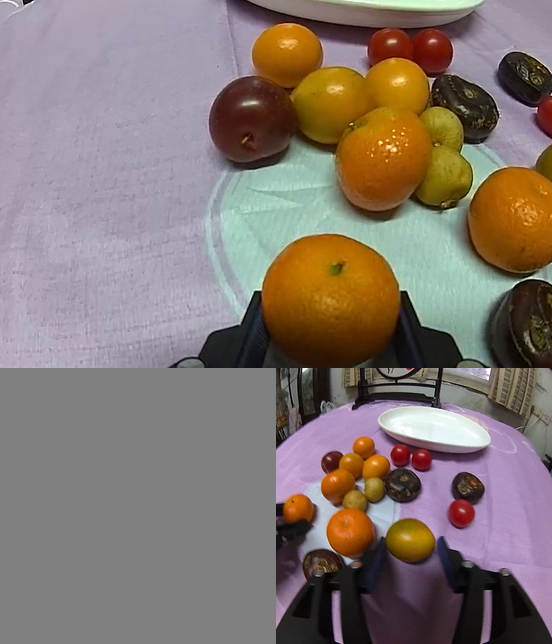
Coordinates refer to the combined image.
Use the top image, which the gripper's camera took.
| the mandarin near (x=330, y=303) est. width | 4.2 cm. |
